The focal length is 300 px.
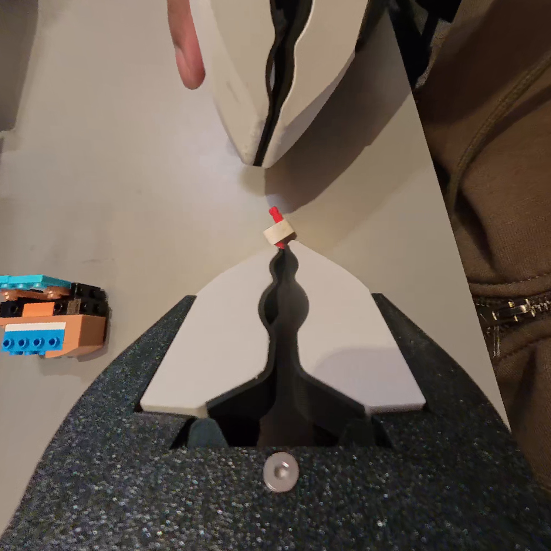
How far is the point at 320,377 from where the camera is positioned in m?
0.070

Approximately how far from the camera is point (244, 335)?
8.1 cm

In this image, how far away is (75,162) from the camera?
0.189m

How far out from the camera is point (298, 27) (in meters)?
0.103

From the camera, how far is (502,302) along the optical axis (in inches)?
5.20

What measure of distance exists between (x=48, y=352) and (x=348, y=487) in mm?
151

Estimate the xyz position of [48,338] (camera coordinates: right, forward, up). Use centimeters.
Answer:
(-10.6, 14.4, -3.0)

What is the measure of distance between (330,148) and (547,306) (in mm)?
123

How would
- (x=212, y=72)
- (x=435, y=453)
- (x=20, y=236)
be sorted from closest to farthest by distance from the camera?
(x=435, y=453), (x=212, y=72), (x=20, y=236)

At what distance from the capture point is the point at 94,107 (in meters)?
0.196

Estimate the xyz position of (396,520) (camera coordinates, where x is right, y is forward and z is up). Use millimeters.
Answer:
(18, 44, -36)

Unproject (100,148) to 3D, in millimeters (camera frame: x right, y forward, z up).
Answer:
(-109, 188, 80)

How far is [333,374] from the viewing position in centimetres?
7.1

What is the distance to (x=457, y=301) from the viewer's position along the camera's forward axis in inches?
5.28

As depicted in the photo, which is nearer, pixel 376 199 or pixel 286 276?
pixel 286 276

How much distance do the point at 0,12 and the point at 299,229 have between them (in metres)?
0.299

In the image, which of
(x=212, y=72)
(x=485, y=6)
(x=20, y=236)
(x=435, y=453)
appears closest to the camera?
(x=435, y=453)

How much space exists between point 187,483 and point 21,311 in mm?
151

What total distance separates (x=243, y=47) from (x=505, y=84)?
0.370ft

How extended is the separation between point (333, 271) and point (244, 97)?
0.225ft

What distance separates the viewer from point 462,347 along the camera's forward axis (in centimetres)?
13.0

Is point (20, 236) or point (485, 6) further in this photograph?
point (20, 236)

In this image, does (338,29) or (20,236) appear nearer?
(338,29)
